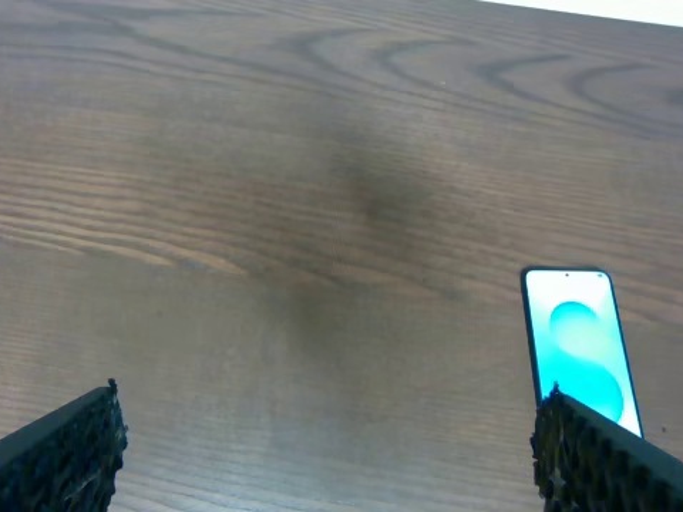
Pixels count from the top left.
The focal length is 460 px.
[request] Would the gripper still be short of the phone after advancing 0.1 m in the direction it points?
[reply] Yes.
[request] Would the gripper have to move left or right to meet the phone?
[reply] right
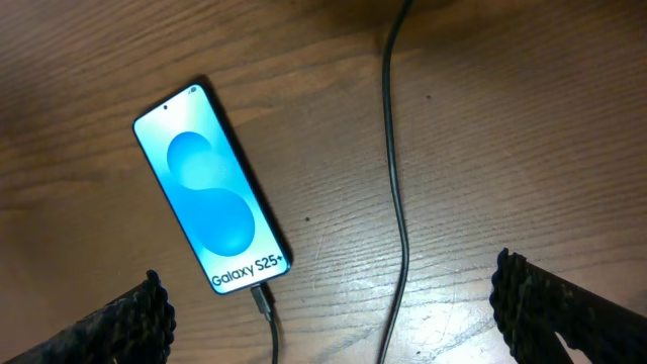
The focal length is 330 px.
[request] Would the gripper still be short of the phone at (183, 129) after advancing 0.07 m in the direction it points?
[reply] Yes.
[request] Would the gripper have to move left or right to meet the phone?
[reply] left
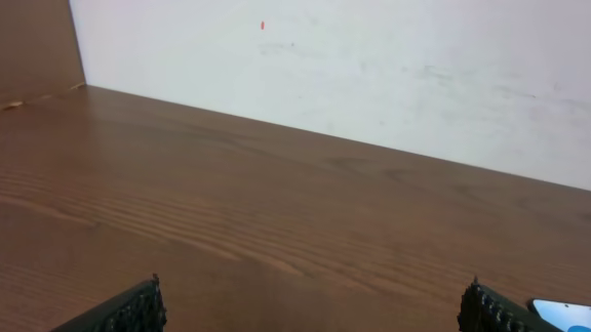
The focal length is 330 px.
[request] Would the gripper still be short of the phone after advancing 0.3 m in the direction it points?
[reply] No.
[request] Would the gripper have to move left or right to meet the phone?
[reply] right
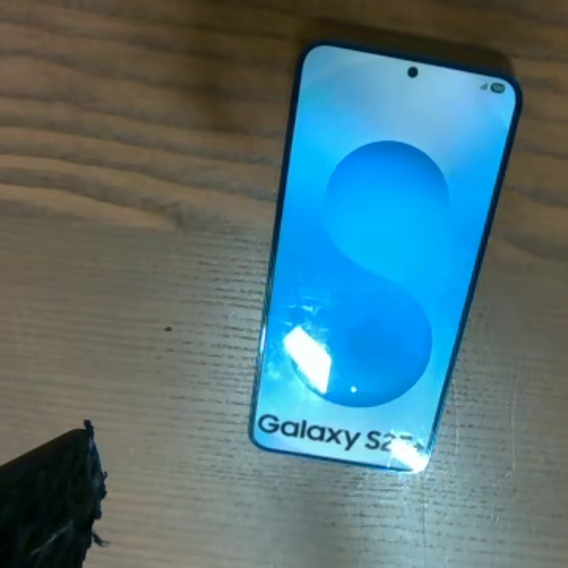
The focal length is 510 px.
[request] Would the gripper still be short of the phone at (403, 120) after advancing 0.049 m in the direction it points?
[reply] Yes.
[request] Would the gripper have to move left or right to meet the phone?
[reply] right
